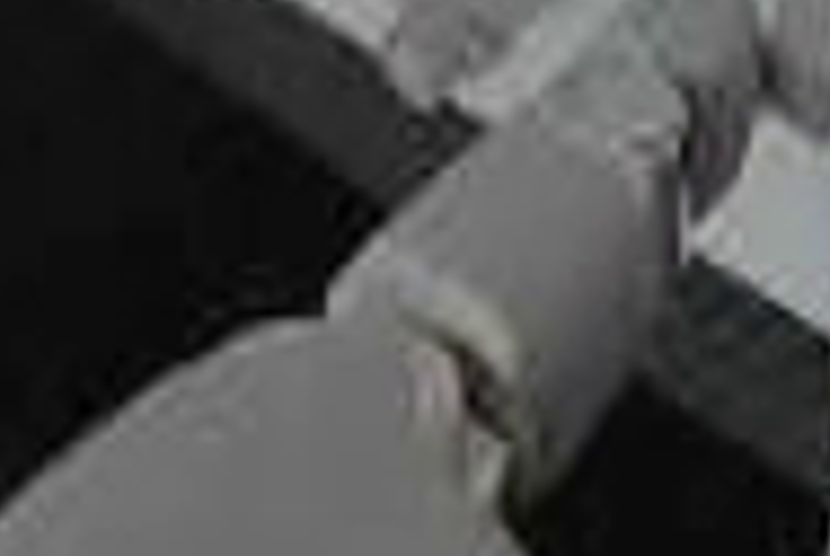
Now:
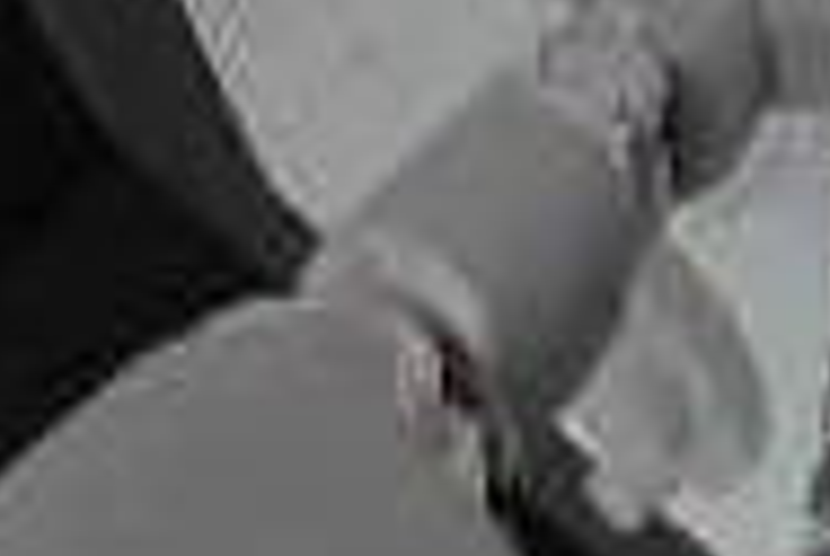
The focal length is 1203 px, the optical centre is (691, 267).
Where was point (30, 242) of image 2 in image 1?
out of view
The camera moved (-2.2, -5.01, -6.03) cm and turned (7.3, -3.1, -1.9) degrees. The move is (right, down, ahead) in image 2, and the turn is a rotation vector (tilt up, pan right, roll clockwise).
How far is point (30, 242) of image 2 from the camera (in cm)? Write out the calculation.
In image 1: out of view, so can't triangulate
Depth by eye ≈ 144.2 cm
